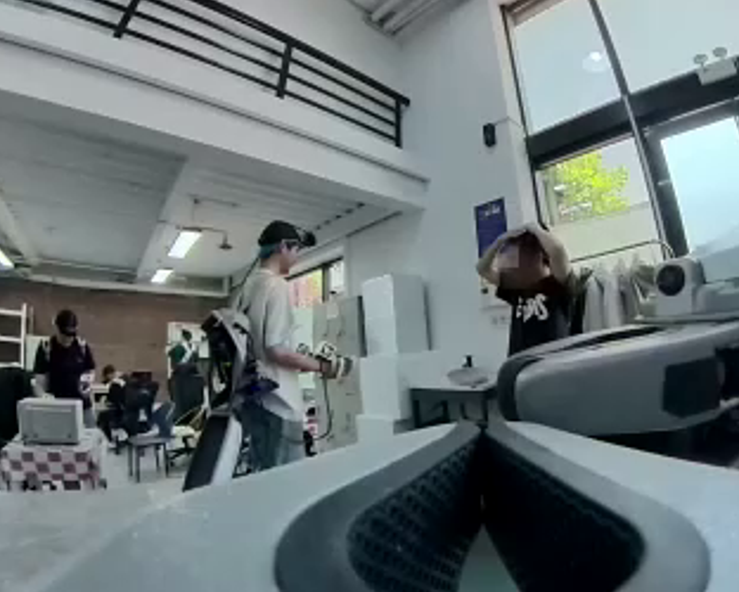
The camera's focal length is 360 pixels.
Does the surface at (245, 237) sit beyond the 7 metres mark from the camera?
no
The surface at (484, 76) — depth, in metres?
2.827 metres
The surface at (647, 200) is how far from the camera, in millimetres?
1974 millimetres
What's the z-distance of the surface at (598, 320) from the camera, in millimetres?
1749 millimetres
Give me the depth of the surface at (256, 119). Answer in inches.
95.0 inches
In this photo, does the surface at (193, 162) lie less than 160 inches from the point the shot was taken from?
yes
